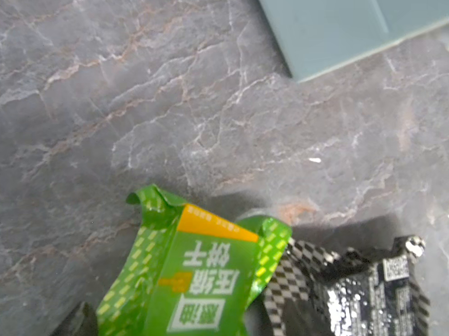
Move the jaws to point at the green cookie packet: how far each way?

Shift it 0.3 cm to the right and 0.6 cm up.

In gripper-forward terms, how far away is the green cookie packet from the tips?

Close to 1.1 cm.

